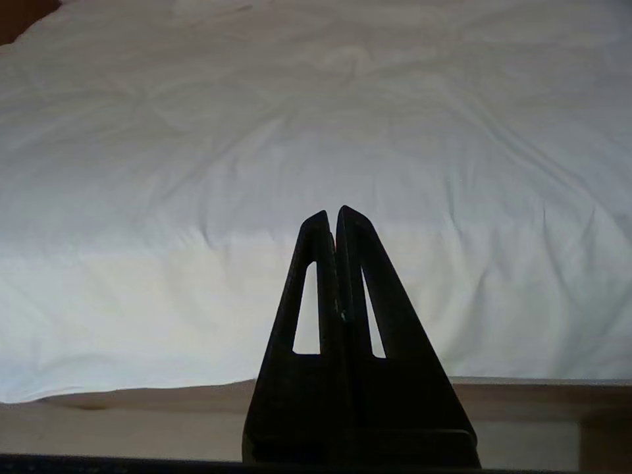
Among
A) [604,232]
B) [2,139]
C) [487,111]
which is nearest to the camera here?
[604,232]

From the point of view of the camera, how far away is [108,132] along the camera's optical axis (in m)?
0.536

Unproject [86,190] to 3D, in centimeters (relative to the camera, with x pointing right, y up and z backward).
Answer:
(-25.2, 5.1, -46.1)

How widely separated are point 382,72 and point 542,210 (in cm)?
28.0

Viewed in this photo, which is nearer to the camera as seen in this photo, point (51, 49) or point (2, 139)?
point (2, 139)

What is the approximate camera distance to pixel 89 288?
461 mm

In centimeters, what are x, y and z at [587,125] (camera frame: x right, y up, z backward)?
(24.8, 10.2, -40.5)

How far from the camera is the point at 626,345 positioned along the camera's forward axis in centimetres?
43.5

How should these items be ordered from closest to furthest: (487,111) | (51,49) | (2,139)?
(487,111) → (2,139) → (51,49)

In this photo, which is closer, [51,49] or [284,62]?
[284,62]

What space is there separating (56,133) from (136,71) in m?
0.189

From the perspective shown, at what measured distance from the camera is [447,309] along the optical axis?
42.5 cm

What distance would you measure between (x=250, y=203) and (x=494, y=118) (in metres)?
0.257

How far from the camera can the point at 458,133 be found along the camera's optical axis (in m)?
0.429

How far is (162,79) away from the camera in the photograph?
63.9 centimetres

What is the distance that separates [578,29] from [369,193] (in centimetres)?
38.4

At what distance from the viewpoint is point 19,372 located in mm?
594

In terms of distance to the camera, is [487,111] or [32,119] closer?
[487,111]

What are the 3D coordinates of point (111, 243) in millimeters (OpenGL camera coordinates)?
(-209, -7, -429)

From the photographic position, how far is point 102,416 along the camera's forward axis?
85.0cm

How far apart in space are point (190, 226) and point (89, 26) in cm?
77.5

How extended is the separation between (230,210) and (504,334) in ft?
0.982

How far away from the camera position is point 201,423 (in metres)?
0.812
